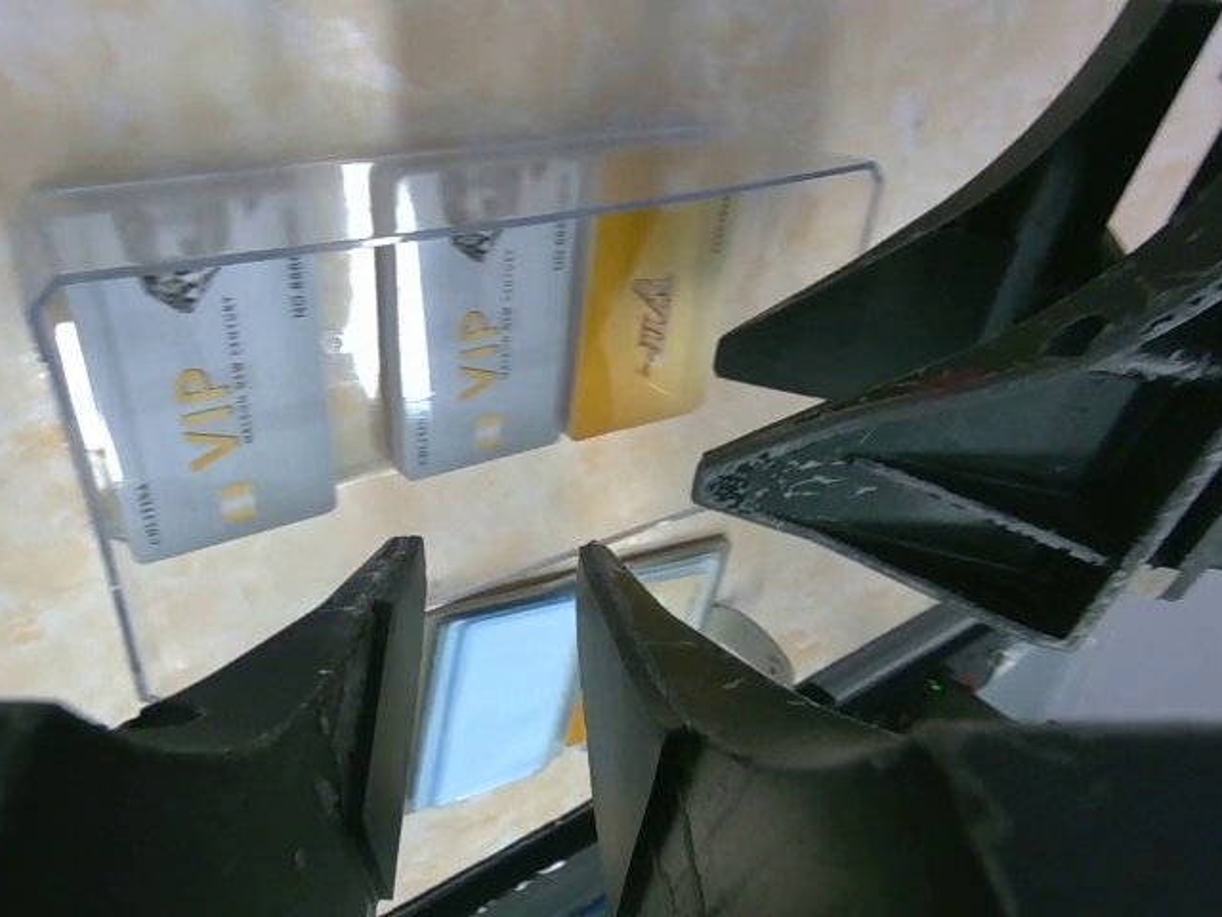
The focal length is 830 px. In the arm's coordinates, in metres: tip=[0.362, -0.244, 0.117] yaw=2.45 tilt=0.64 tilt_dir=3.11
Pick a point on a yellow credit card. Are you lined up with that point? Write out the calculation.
Yellow credit card: at (652, 306)
Going straight down, the gripper lands at: (330, 399)
Error right in the picture ≈ 0.101 m
Error up in the picture ≈ 0.010 m
Picture right, in the arm's axes = (cos(yaw), sin(yaw)) = (cos(2.45), sin(2.45)) = (-0.770, 0.638)
Picture up, in the arm's axes = (-sin(yaw), cos(yaw)) = (-0.638, -0.770)
Move = error right × picture right + error up × picture up = 0.101 × (-0.770, 0.638) + 0.010 × (-0.638, -0.770) = (-0.084, 0.057) m
New position = tip + move = (0.362, -0.244) + (-0.084, 0.057) = (0.278, -0.187) m
Length of the move = √((-0.084)² + 0.057²) = 0.102 m
Lined up (within 0.02 m)? 0.102 ≥ 0.02, so no
